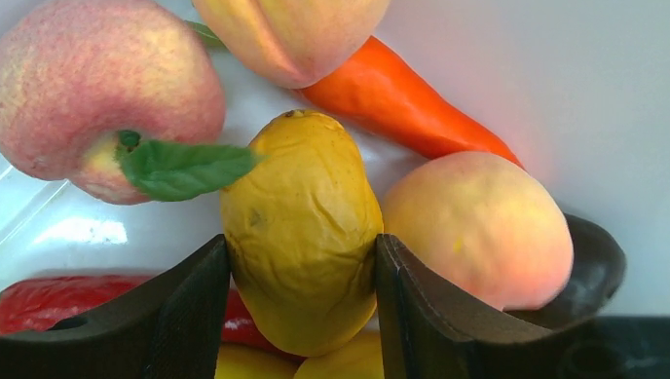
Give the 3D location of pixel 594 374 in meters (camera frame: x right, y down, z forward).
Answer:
(0.022, 0.016, 0.037)

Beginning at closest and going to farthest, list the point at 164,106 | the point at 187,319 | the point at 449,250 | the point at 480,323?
1. the point at 480,323
2. the point at 187,319
3. the point at 164,106
4. the point at 449,250

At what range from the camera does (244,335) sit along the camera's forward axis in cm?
16.8

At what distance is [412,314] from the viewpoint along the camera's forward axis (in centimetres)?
8.9

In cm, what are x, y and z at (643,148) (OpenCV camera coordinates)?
(12.4, -1.6, 17.1)

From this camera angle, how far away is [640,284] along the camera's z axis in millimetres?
201

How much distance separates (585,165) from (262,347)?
0.16m

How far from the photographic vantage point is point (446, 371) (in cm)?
6.6

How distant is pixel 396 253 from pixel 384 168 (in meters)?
0.09

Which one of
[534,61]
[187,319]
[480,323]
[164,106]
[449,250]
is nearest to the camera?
[480,323]

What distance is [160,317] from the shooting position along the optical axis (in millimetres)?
79

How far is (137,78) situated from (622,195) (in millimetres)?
196

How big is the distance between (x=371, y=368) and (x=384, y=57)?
0.12 metres

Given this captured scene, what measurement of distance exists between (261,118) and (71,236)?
94 mm

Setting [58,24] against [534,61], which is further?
[534,61]

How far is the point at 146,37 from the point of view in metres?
0.12

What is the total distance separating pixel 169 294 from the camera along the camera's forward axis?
89 mm

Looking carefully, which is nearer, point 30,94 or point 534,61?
point 30,94

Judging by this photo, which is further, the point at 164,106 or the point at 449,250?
the point at 449,250

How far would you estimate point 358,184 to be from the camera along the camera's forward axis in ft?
0.44

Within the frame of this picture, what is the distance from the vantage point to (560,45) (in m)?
0.17

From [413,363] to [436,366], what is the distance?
0.02m

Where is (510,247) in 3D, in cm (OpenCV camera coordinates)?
(6.1, 2.0, 14.7)
